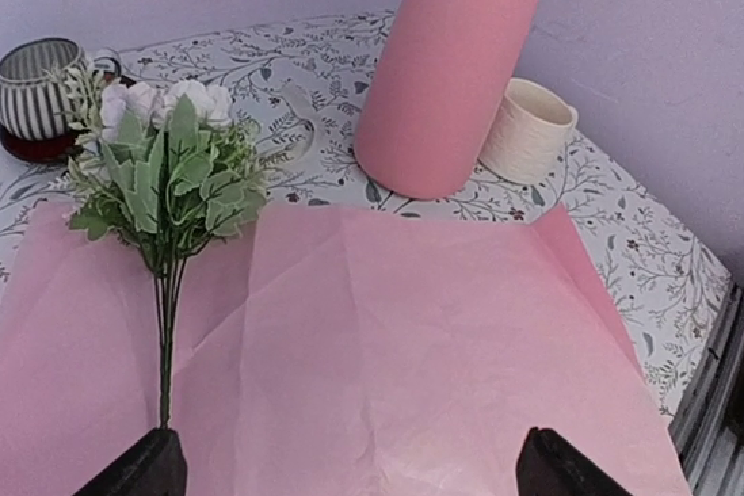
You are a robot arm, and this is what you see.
(1) If a curtain were drawn across the photo starting from the right edge, would the striped mug be hidden before the centre is?
A) no
B) yes
Solution: A) no
(2) If a marble started at the striped mug and rolled straight toward the left edge of the photo, would it cross the photo's centre line?
A) no
B) yes
Solution: A) no
